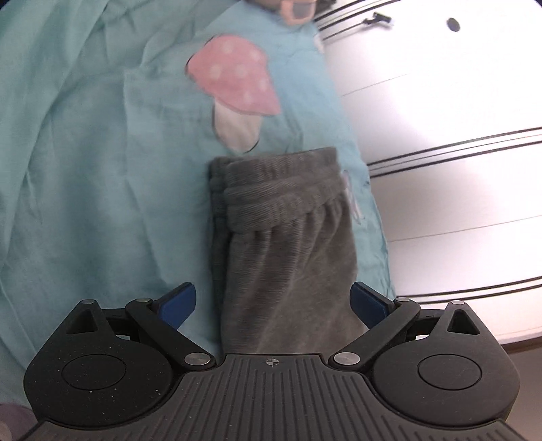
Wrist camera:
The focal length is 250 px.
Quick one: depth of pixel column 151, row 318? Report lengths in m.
0.080
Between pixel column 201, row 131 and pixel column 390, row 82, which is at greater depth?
pixel column 390, row 82
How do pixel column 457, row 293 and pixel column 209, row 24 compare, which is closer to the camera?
pixel column 209, row 24
